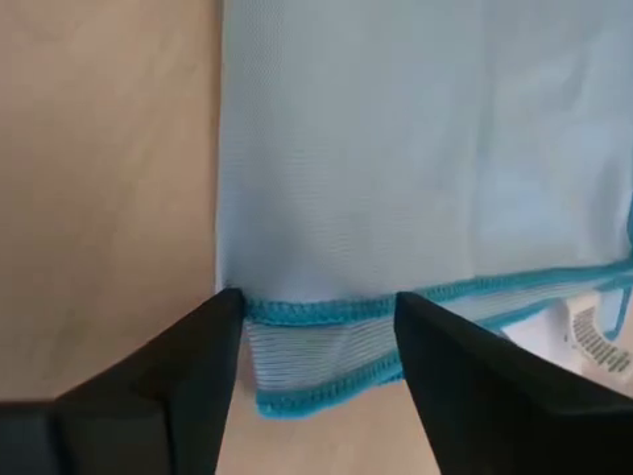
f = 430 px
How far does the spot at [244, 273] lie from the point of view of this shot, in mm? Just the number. 103
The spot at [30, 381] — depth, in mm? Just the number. 81
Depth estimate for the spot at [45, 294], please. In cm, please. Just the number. 8.1
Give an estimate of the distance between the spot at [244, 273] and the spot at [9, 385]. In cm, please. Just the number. 5.3
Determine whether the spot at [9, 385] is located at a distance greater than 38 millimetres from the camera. Yes
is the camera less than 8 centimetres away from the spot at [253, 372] No
